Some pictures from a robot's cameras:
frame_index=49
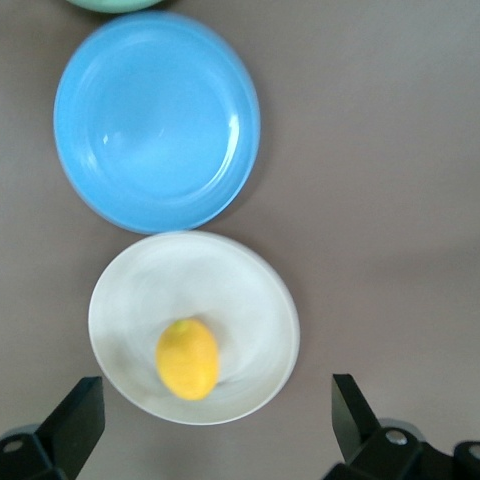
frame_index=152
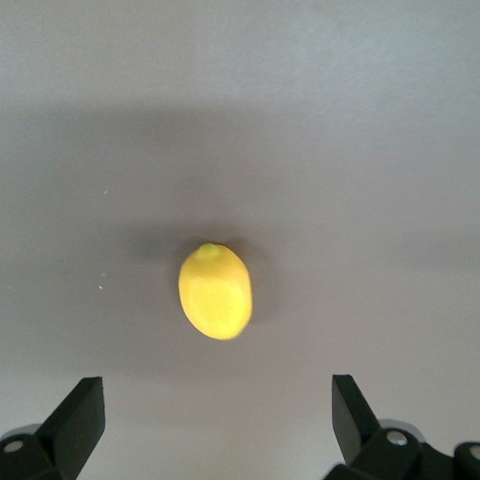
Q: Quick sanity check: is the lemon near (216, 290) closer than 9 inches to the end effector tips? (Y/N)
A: Y
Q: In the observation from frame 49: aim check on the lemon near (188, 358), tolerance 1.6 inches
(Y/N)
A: N
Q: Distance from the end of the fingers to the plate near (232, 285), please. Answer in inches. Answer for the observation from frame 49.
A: 10.0 inches
